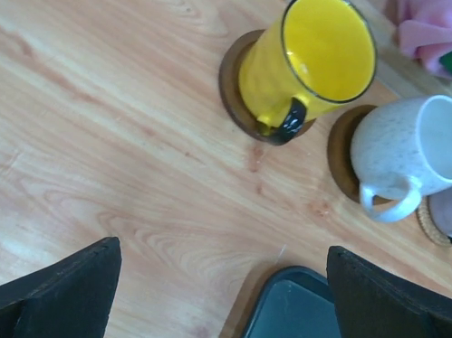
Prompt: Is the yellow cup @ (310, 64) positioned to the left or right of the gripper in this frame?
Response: right

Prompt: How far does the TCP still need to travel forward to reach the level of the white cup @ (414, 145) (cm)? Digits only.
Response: 14.7

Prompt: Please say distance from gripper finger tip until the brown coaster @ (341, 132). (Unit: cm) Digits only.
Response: 27.0

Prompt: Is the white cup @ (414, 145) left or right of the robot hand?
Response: right

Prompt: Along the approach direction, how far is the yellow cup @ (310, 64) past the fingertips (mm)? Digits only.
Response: 243

